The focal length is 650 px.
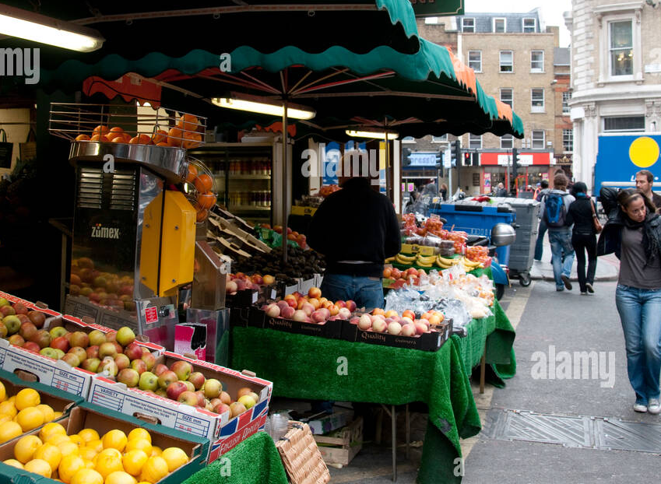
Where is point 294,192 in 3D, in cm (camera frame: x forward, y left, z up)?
(1339, 73, 103)

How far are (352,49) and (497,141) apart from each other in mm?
43206

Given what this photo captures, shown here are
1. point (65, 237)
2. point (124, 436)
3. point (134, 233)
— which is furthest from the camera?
point (65, 237)

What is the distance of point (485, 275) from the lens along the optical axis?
8239 mm

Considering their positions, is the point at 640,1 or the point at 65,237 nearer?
the point at 65,237

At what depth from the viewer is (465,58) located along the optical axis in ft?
151

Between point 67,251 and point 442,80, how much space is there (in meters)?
3.74

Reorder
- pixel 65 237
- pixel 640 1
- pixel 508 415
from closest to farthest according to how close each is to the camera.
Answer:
pixel 65 237
pixel 508 415
pixel 640 1

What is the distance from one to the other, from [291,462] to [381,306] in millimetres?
2838

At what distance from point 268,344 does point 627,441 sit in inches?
117

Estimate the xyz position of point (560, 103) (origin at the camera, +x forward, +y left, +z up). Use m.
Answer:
(45.85, -16.63, 9.97)

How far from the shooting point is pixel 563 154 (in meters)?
45.0

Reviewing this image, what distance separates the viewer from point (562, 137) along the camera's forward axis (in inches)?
1815

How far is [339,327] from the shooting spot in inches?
181

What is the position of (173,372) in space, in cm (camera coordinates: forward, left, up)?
(329, 78, -64)

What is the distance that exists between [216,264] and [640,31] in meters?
28.8

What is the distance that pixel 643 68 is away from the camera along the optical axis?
1091 inches

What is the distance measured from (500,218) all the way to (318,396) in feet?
27.3

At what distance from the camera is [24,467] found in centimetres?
244

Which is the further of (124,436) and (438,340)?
(438,340)

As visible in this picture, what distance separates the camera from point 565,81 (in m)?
47.5

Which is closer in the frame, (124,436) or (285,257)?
(124,436)

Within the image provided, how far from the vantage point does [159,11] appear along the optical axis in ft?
14.8
